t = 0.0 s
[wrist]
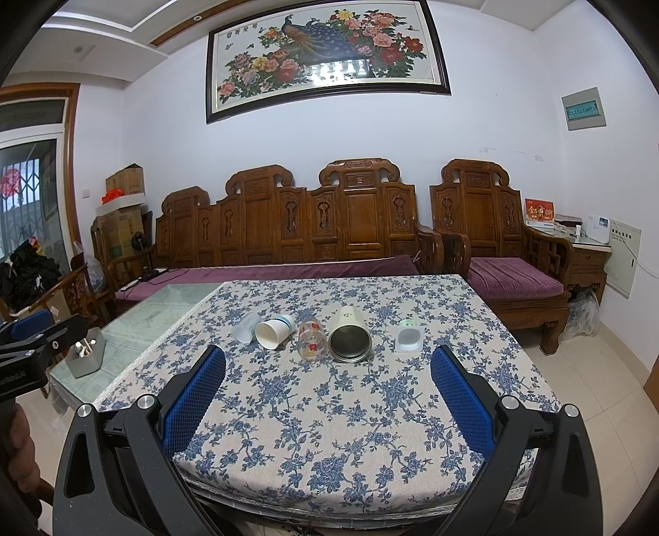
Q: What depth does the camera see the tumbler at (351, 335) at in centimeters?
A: 53 cm or so.
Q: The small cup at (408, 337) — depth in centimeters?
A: The small cup at (408, 337) sits about 53 cm away.
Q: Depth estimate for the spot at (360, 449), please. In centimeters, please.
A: 31 cm or so.
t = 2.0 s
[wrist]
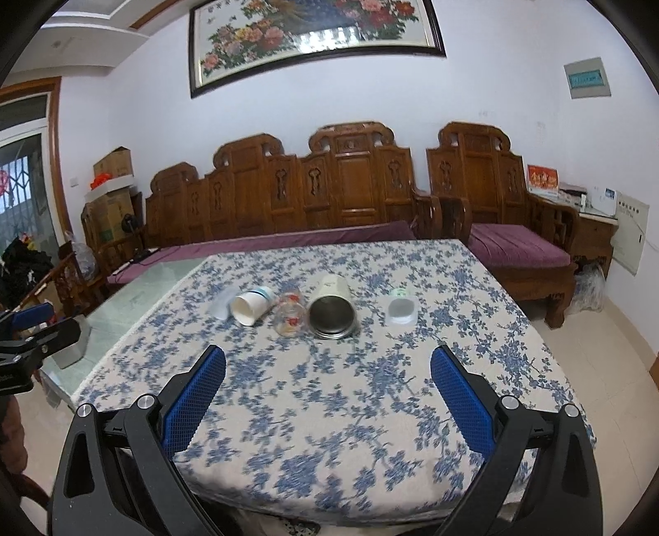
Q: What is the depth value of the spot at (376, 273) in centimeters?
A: Depth: 68 cm.
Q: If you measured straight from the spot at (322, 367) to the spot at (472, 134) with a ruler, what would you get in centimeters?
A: About 161 cm apart.
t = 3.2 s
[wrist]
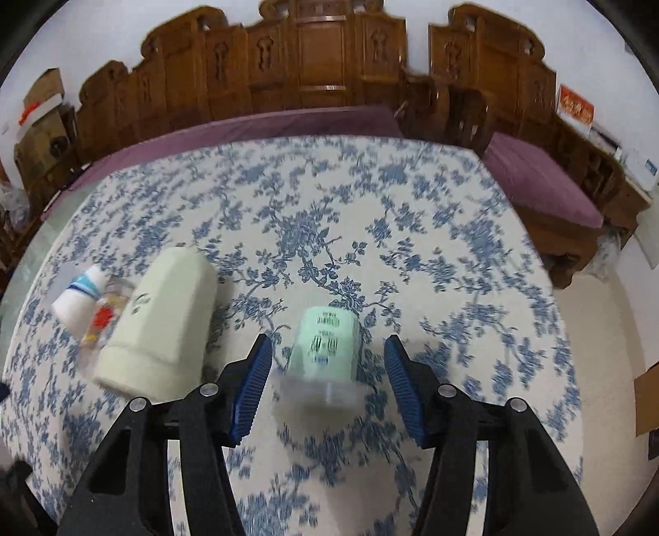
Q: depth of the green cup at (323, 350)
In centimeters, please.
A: 16 cm.
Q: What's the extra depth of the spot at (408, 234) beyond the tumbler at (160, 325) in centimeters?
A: 14 cm more distance.
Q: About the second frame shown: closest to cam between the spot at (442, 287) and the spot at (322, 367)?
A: I'd say the spot at (322, 367).
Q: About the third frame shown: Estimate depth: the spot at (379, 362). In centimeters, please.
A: About 20 cm.
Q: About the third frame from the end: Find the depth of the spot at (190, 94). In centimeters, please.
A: I'd say 151 cm.
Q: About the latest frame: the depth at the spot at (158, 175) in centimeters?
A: About 43 cm.
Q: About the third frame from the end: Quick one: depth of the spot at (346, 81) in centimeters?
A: Approximately 135 cm.
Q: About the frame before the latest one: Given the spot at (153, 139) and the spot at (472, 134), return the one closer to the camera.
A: The spot at (472, 134), I think.
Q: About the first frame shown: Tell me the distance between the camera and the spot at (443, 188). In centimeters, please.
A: 146 cm.
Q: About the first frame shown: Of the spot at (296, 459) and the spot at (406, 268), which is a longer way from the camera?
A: The spot at (406, 268) is more distant.
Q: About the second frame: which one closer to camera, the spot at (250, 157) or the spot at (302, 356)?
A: The closer one is the spot at (302, 356).
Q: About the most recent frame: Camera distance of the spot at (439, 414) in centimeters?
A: Somewhere near 6 cm.
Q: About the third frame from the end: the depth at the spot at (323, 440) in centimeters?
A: Maybe 34 cm.
